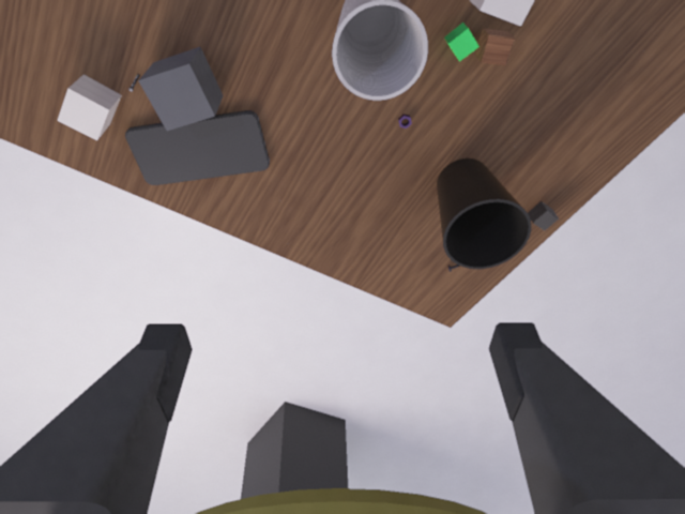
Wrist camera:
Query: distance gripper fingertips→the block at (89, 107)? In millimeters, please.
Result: 449mm
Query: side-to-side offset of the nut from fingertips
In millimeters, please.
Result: right: 70mm
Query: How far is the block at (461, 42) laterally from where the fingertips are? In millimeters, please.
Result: right: 115mm
